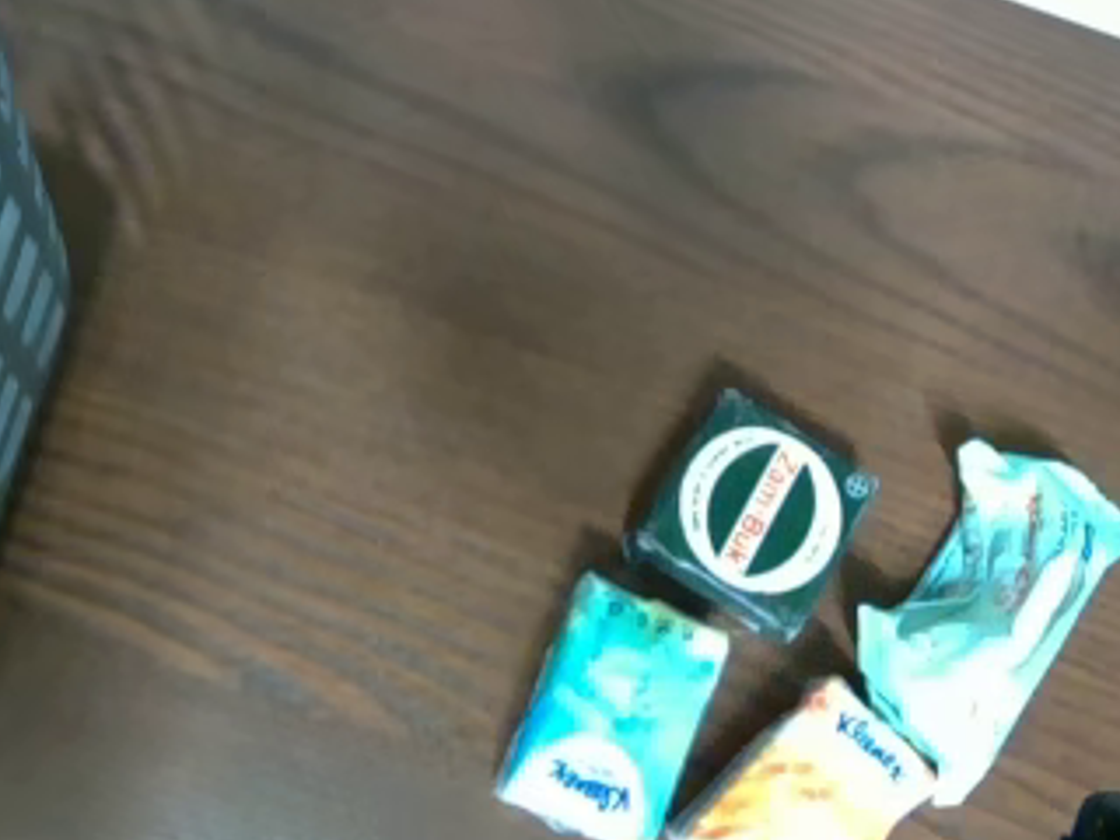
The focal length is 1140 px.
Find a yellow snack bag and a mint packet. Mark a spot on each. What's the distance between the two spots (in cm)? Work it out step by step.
Yellow snack bag: pixel (789, 824), depth ~ 35.2 cm
Mint packet: pixel (635, 663), depth ~ 35.8 cm
Difference in the image plane ~ 6.8 cm
Depth difference = 35.8 - 35.2 = 0.6 cm
Total distance = sqrt(difference in the image plane**2 + depth difference**2) = sqrt(6.8**2 + 0.6**2) = 6.8 cm
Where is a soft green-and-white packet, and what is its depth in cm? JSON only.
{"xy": [953, 652], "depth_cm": 36.2}
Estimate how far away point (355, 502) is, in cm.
39.2
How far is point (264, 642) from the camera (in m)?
0.378
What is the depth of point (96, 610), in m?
0.375
